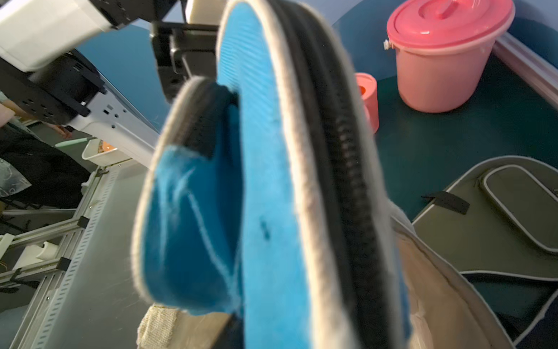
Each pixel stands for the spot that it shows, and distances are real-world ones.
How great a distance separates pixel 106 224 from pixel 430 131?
936mm

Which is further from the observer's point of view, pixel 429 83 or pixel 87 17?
pixel 429 83

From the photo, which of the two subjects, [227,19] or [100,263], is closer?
[227,19]

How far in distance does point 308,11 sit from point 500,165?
0.536 metres

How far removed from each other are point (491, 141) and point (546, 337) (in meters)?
0.338

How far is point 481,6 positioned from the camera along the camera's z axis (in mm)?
439

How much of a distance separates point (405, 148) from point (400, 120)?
0.290 ft

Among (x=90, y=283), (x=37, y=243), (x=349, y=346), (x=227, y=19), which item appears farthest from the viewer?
(x=37, y=243)

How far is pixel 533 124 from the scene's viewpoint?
1.515ft

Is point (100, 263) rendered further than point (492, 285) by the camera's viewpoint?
Yes

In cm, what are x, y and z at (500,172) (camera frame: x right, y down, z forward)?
(40.7, -0.3, 41.4)

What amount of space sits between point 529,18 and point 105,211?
1.225m

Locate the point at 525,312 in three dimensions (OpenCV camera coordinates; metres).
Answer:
(0.353, 0.185, 0.317)

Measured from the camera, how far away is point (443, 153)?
0.497m

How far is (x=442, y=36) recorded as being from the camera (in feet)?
1.445

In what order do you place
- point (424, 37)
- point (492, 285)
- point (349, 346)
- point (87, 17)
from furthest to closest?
point (424, 37) > point (492, 285) > point (87, 17) > point (349, 346)

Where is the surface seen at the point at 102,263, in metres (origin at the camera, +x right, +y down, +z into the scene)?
(-0.476, 0.225, 0.685)

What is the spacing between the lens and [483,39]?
0.409m

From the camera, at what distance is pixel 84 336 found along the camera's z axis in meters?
0.571

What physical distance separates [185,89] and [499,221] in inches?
20.27

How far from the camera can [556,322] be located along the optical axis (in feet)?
0.936

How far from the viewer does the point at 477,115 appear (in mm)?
517

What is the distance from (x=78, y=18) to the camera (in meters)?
0.286
